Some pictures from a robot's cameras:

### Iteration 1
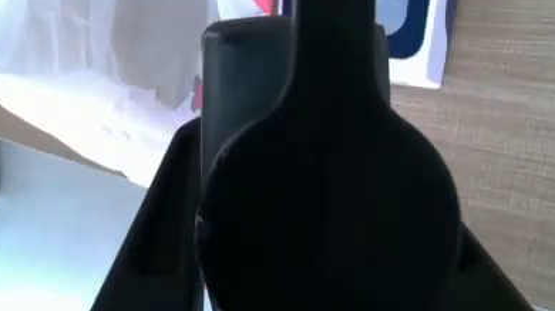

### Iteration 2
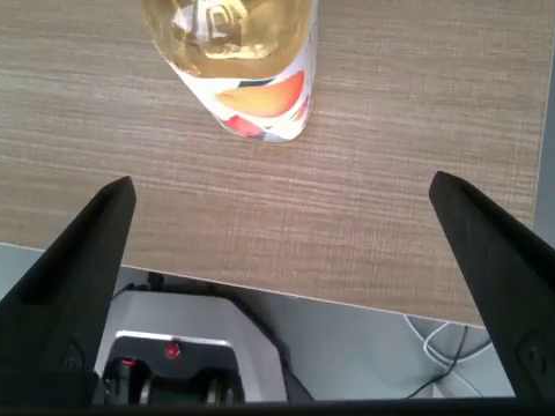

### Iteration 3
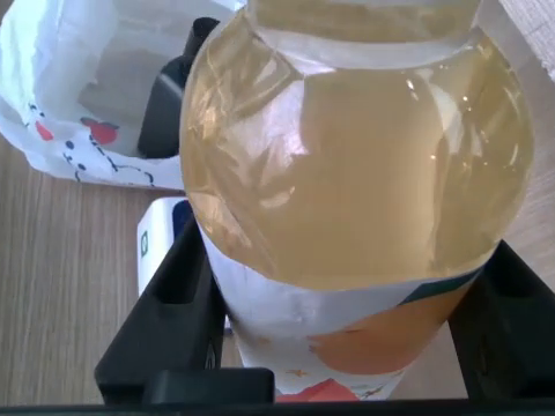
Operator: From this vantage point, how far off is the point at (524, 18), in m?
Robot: Around 0.246 metres.
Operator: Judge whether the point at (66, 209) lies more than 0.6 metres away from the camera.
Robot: No.
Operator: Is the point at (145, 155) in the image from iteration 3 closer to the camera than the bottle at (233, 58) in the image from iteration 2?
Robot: No.
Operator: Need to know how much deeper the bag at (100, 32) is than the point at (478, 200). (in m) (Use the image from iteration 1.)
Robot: Around 0.114 metres.
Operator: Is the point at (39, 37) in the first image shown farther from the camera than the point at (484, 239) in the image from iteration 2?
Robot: Yes.
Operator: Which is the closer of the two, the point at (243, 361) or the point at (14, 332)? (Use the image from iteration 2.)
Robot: The point at (14, 332).
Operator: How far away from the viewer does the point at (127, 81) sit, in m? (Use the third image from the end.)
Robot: Around 0.411 metres.
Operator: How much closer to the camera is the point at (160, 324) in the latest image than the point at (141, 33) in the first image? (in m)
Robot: 0.324 metres.
